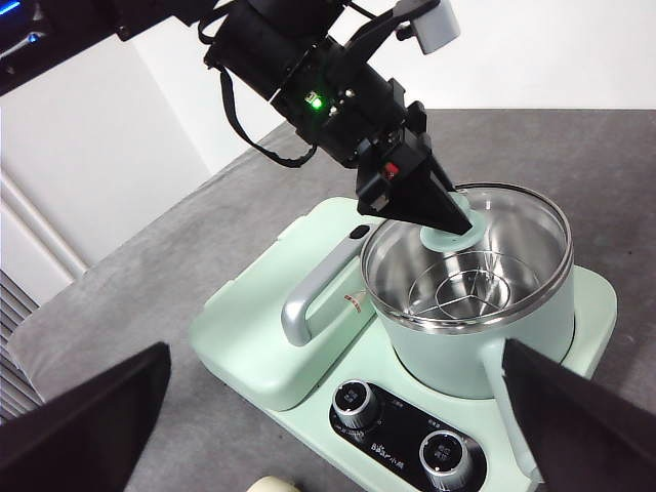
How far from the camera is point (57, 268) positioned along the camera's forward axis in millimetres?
1297

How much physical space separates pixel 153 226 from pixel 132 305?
24.3 cm

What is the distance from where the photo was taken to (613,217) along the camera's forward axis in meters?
0.528

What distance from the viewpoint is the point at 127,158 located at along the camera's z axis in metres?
1.376

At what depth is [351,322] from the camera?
435 mm

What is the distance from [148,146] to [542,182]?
1.181m

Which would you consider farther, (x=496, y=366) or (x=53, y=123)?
(x=53, y=123)

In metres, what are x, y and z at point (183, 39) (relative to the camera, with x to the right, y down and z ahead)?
(-0.391, -0.527, 1.193)

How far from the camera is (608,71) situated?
0.666 meters

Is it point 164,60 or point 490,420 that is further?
point 164,60

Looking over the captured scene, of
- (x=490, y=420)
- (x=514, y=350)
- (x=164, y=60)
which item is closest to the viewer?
(x=514, y=350)

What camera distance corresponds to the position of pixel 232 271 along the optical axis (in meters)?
0.707

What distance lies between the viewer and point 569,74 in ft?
2.313

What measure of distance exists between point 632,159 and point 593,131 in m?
0.090

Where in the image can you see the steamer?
[472, 309]

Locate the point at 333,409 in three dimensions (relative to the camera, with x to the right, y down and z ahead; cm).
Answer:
(-0.2, 13.8, 38.7)

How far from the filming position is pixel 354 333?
1.436ft

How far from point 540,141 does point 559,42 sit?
147 mm
